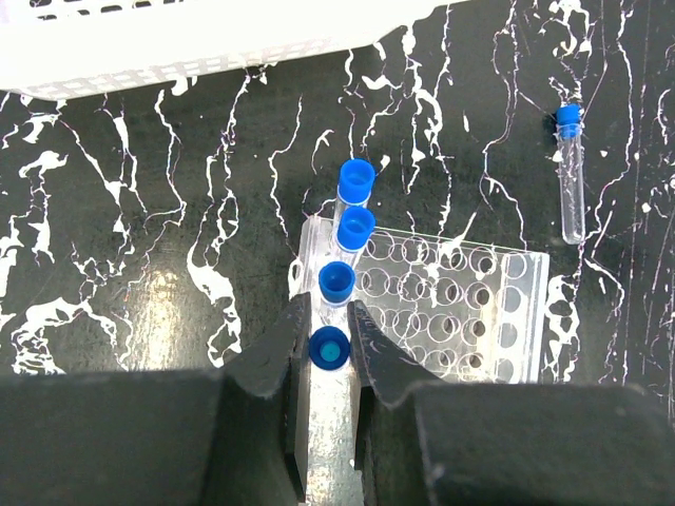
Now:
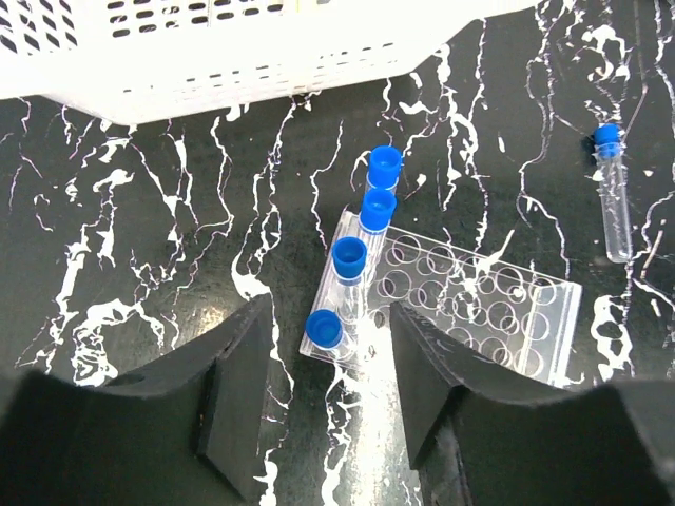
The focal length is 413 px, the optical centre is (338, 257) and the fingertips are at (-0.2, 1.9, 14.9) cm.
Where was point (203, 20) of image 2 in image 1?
out of view
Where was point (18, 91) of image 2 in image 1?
out of view
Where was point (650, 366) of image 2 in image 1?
[594, 340]
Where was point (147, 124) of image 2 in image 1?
[78, 99]
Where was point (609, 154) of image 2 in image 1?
[569, 135]
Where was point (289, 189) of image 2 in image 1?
[246, 172]
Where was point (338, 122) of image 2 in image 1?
[296, 98]
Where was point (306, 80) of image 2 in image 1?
[260, 55]
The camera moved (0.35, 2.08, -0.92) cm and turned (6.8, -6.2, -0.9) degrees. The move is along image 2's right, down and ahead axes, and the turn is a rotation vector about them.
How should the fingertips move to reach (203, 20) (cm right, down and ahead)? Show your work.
Match in image 1: out of view, so can't triangulate
Estimated depth ≈ 25.1 cm
Right of the camera ≈ -8.4 cm
Down from the camera ≈ -14.6 cm
Offset = (right, down, depth) - fingertips = (-8.4, -14.6, 25.1) - (-0.2, 1.9, 14.9) = (-8.2, -16.5, 10.2) cm
If I closed now, would that point be between the fingertips? no
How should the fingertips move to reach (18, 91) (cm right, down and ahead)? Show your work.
Match in image 1: out of view, so can't triangulate
Estimated depth ≈ 13.6 cm
Right of the camera ≈ -10.7 cm
Down from the camera ≈ -5.5 cm
Offset = (right, down, depth) - fingertips = (-10.7, -5.5, 13.6) - (-0.2, 1.9, 14.9) = (-10.5, -7.4, -1.3) cm
If I closed now, would that point be between the fingertips? no
